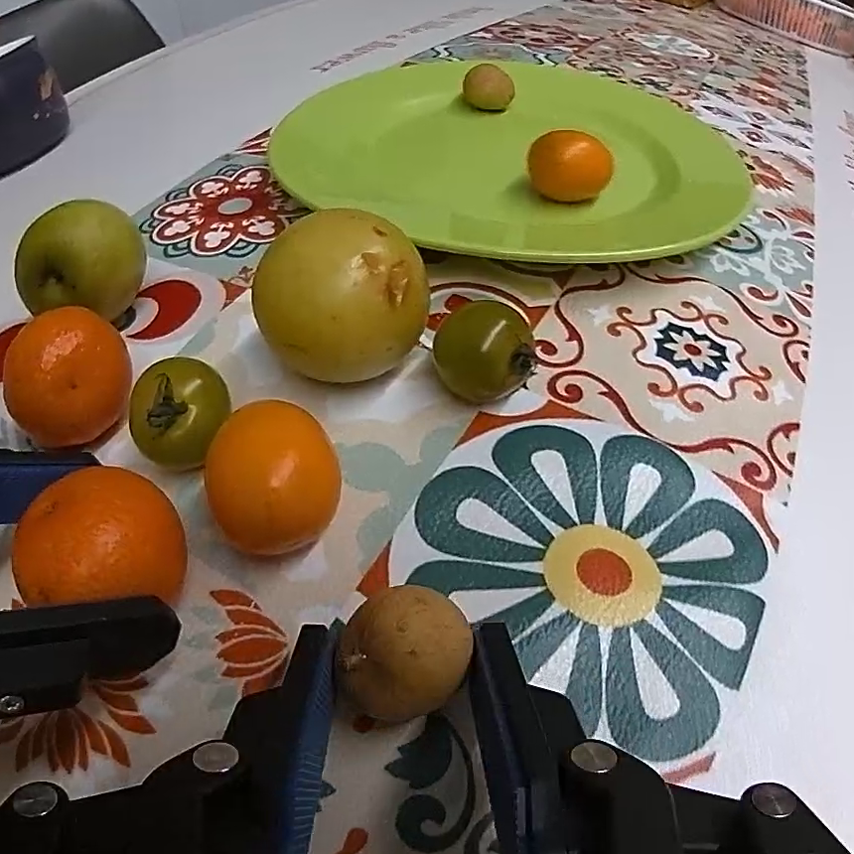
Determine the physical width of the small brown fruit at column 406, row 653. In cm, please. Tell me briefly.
It's about 2.4 cm across.
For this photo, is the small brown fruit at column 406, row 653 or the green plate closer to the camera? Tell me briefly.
The closer one is the small brown fruit.
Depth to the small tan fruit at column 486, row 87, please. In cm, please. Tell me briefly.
26.7 cm.
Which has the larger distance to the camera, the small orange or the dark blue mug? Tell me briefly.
Probably the dark blue mug.
